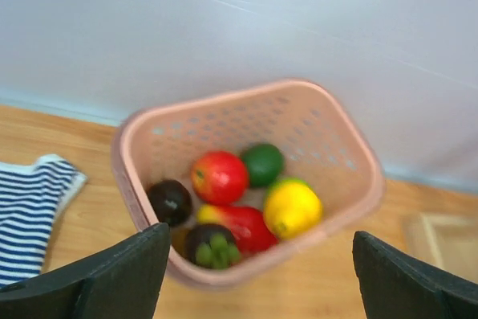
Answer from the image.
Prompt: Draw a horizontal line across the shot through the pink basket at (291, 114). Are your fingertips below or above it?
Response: Below.

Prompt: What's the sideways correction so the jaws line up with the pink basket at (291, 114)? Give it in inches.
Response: Right 1.5 inches.

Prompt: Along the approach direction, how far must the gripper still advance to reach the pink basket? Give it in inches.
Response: 12.0 inches.

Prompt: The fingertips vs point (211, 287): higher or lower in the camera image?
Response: Higher.

